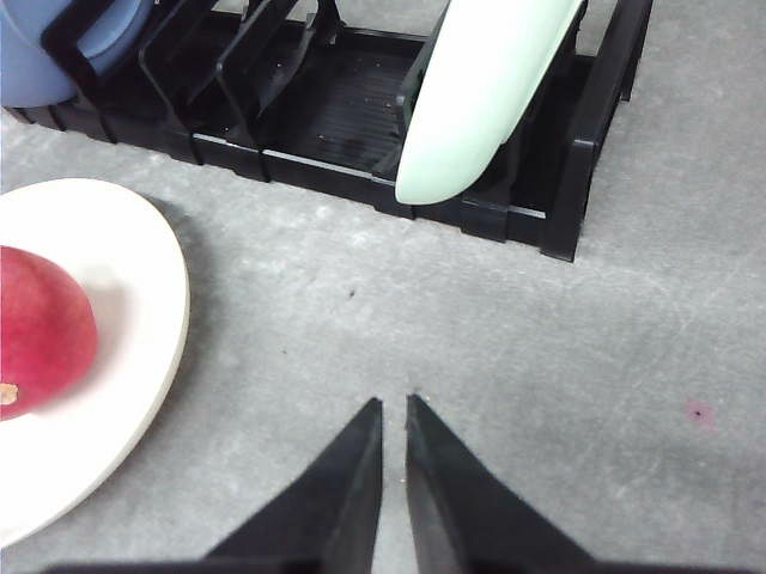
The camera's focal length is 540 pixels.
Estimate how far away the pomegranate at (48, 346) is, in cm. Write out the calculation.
Physical size ~ 6.4 cm
Endpoints: (48, 261), (48, 400)
Apparent size = 400 - 261 = 139 px
Distance from the camera = focal length * physical size / apparent size = 540 * 6.4 / 139 = 24.9 cm
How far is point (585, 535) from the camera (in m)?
0.202
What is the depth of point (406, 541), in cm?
21.2
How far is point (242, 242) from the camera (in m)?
0.299
